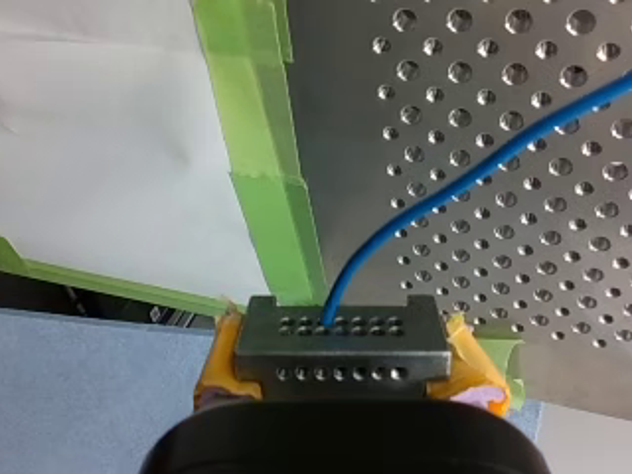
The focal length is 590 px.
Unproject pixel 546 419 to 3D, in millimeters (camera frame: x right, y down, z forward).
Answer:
(159, 126, 404)

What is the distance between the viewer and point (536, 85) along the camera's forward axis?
221mm

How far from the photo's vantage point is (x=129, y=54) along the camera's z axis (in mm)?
292

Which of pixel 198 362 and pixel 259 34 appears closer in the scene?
pixel 259 34

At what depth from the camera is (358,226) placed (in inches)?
12.24

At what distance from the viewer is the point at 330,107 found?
0.865 feet

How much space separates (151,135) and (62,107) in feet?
0.204

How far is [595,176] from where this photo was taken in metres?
0.239

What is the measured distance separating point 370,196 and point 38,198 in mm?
260

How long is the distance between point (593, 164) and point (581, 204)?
0.071 ft

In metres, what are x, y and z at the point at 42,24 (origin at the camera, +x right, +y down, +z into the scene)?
(-0.138, -0.107, 0.308)

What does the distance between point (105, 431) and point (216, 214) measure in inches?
11.58

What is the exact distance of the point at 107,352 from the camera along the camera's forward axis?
0.476m

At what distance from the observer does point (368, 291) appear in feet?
1.140

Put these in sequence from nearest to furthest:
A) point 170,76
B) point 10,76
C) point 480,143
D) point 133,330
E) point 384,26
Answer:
1. point 384,26
2. point 480,143
3. point 170,76
4. point 10,76
5. point 133,330

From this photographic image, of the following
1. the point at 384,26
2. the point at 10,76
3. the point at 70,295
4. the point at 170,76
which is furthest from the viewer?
the point at 70,295

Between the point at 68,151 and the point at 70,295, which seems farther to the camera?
the point at 70,295

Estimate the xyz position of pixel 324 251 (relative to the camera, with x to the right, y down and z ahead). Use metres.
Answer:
(0.005, 0.008, 0.336)

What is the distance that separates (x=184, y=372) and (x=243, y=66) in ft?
0.922

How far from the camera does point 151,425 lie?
20.29 inches

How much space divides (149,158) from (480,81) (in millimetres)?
194

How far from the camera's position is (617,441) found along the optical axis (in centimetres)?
38.0

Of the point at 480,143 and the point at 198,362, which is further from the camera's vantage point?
the point at 198,362
